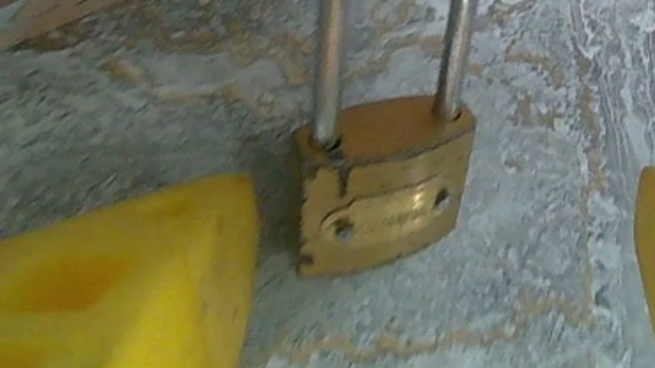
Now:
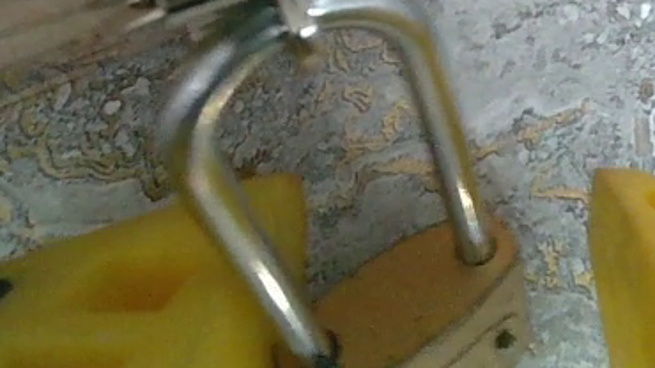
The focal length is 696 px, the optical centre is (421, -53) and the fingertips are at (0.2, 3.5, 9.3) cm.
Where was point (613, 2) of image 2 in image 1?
out of view
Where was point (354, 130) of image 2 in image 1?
[379, 14]
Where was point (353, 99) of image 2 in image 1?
out of view
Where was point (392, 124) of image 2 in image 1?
[405, 10]
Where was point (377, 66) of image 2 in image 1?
out of view
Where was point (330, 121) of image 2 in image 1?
[361, 8]
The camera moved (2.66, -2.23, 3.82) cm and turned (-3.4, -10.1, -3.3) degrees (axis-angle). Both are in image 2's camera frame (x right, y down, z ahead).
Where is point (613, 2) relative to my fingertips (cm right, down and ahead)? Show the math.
Same point in image 1: out of view, so can't triangulate
Estimated depth ≈ 12.3 cm
Right of the camera = (x − centre x) × depth / focal length = (613 − 421) × 12.3 / 696 = 3.4 cm
Down from the camera = (y − centre y) × depth / focal length = (2 − (-53)) × 12.3 / 696 = 1.0 cm
From the fingertips = (right, down, depth) − fingertips = (3.4, 1.0, 12.3) − (0.2, 3.5, 9.3) = (3.2, -2.5, 3.0) cm
Would closing now pinch that exact spot? no
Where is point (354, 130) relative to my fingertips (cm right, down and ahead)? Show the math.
Same point in image 1: (379, 14)
Lens distortion: small
Without the rotation = (379, 14) rotated by (3.4, 10.1, 3.3) degrees = (499, -26)
Shift in y = -26 − 130 = -156 px
Pixels from centre = -26 − (-53) = 27 px
Depth = (focal length × move down − pixels from centre × move ahead) / shift = (696 × (-2.23) − 27 × 3.82) / (-156) = (-1552.08 − 103.14) / (-156) = -1655.22 / (-156) = 10.6 cm
Right of the camera = (x − centre x) × depth / focal length = (354 − 421) × 10.6 / 696 = -1.0 cm
Down from the camera = (y − centre y) × depth / focal length = (130 − (-53)) × 10.6 / 696 = 2.8 cm
From the fingertips = (right, down, depth) − fingertips = (-1.0, 2.8, 10.6) − (0.2, 3.5, 9.3) = (-1.2, -0.7, 1.3) cm
Would closing now pinch that exact spot? maybe
